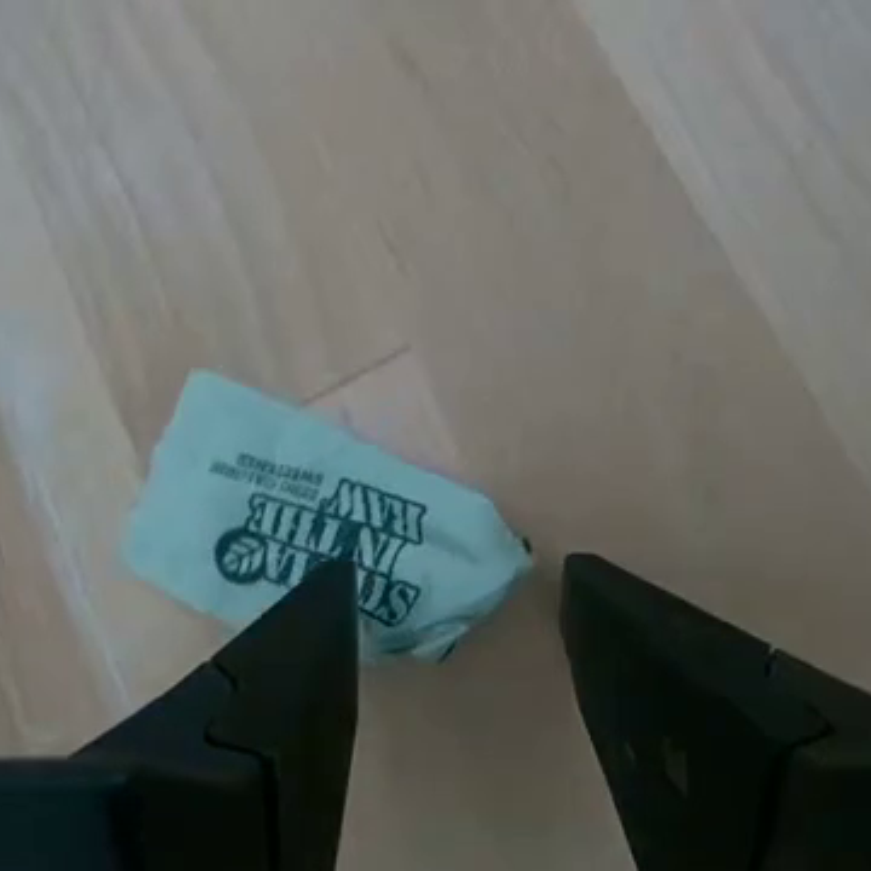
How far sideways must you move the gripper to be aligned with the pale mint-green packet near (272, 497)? left: 28 mm
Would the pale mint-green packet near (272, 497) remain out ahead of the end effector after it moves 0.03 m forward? no
